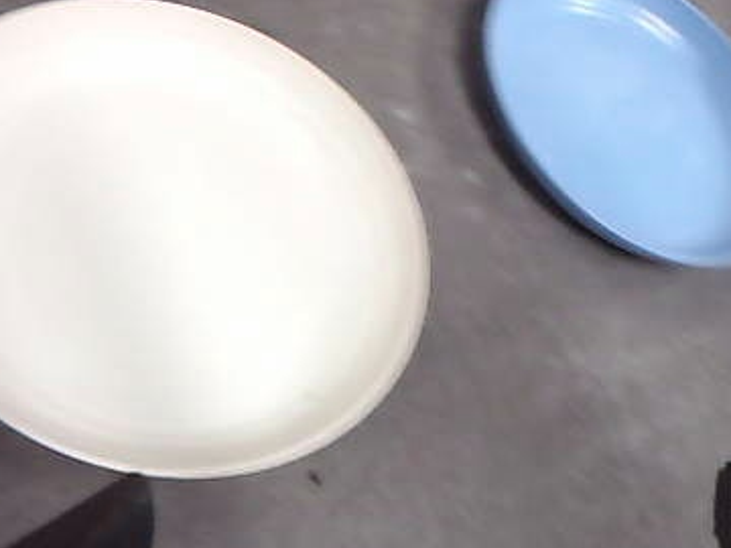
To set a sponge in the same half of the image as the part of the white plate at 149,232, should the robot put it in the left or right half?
Left

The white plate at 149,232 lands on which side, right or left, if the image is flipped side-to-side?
Right

